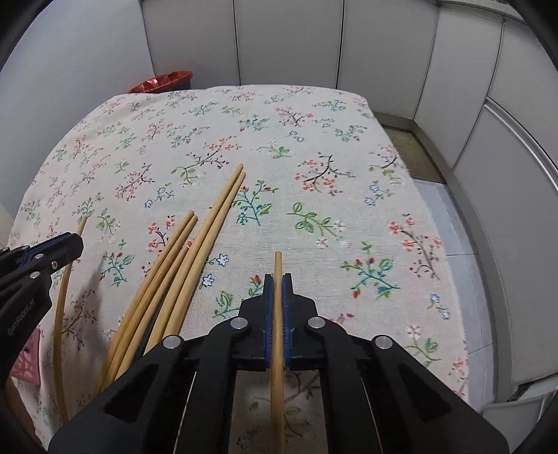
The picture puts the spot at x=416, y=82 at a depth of 0.62 m.
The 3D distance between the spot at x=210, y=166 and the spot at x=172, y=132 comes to 0.11 m.
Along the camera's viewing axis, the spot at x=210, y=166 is 0.20 m out.
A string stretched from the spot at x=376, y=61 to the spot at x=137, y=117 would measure 0.85 m.
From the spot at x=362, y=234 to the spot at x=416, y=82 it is 0.95 m.
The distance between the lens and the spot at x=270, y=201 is 0.17 m.
